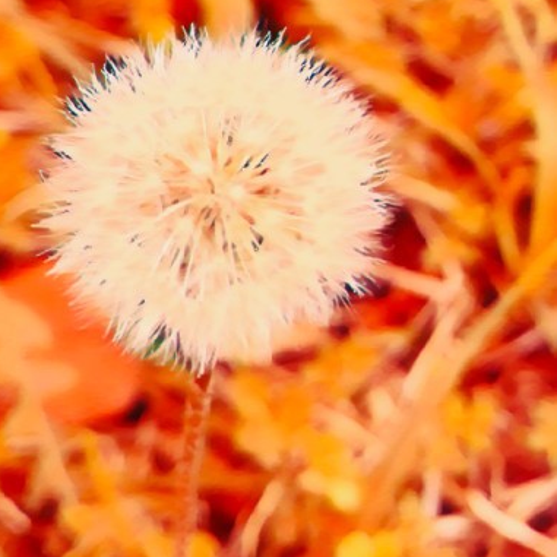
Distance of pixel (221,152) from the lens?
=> 0.201 m
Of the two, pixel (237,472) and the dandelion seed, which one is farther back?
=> Pixel (237,472)
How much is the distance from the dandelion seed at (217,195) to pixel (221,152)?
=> 0.006 m
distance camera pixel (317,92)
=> 0.214 m
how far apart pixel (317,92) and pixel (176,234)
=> 0.031 m
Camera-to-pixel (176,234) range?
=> 0.198 m
